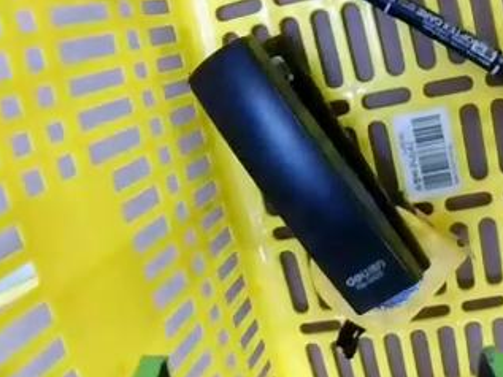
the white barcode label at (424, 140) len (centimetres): 4
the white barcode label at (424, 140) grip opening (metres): 0.02
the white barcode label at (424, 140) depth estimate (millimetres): 250
